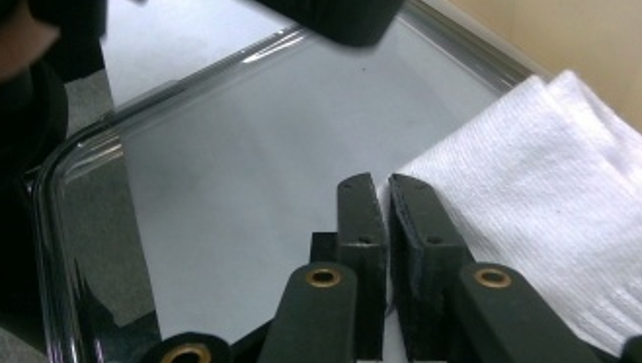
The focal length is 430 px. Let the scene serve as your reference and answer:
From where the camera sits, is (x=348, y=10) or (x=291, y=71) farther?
(x=291, y=71)

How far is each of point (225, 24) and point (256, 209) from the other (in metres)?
0.133

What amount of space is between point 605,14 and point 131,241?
0.186 metres

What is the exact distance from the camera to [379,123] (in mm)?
178

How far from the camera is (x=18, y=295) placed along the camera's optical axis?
0.313m

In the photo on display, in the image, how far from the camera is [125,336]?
0.142 meters

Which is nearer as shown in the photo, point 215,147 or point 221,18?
point 215,147

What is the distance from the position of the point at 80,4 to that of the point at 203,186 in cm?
9.0

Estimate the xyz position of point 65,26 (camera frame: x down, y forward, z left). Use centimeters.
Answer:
(-3.8, 10.7, 6.3)

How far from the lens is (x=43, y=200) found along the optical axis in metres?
0.185

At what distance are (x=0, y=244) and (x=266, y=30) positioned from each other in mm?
219

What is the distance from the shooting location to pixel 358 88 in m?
0.194

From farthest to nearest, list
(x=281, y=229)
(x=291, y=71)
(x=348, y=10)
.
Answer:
(x=291, y=71), (x=281, y=229), (x=348, y=10)

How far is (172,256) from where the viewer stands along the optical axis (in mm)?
161

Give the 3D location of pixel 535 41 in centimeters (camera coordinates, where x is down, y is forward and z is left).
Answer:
(-5.7, 16.8, -8.8)

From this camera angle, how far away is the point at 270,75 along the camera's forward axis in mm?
213

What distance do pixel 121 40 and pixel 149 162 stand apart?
0.360ft

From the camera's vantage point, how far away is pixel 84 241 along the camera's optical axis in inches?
6.75

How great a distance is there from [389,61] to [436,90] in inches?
1.21

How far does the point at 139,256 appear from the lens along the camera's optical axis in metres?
0.163

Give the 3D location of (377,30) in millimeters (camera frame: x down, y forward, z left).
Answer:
(-37, 104, -14)

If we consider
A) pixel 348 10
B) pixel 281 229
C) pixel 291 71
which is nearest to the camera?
pixel 348 10

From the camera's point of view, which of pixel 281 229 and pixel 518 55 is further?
pixel 518 55
